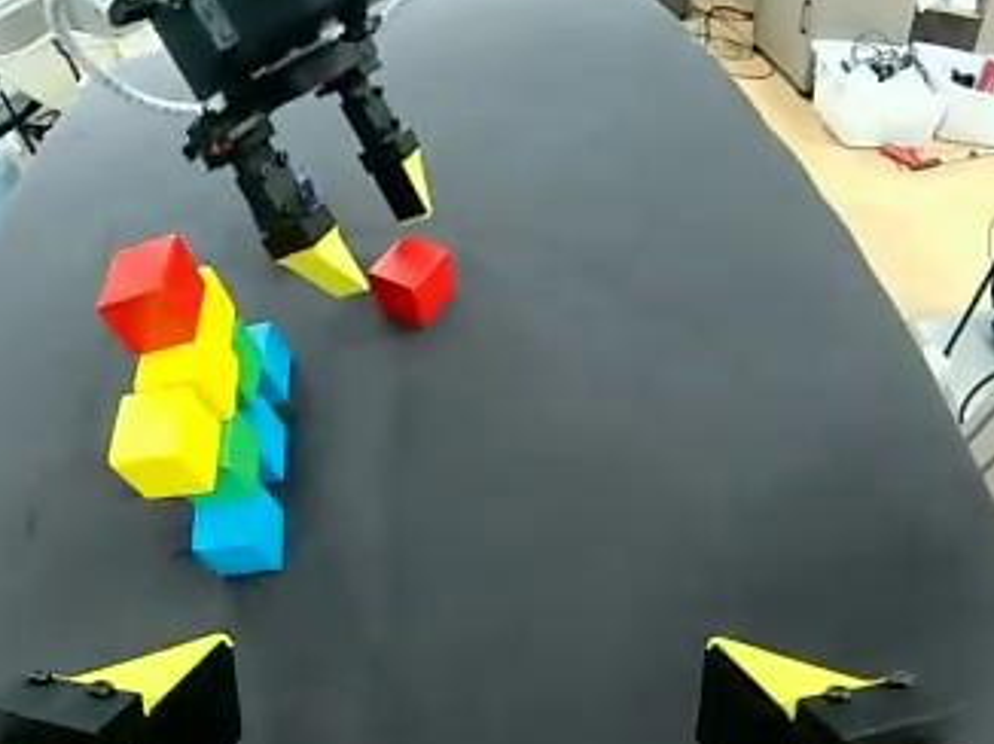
Question: A scanner reads this picture one horizontal line at a time, beginning with the top line. Which of the red cube located at (413,279) or the yellow cube located at (169,431) does it reach first?
Answer: The red cube.

Question: A pointer held at the red cube located at (413,279) should indicate the blue cube located at (236,529). Which way in the image does it aim horizontally, left or right?
Answer: Left.

Question: If the blue cube located at (236,529) and the red cube located at (413,279) traded places, would the blue cube located at (236,529) end up to the right or left of the red cube located at (413,279)?
Answer: Right.

Question: If the lens is focused on the red cube located at (413,279), should I tell the photographer to turn the focus nearer or farther to sharpen the yellow cube located at (169,431)?
Answer: Nearer.

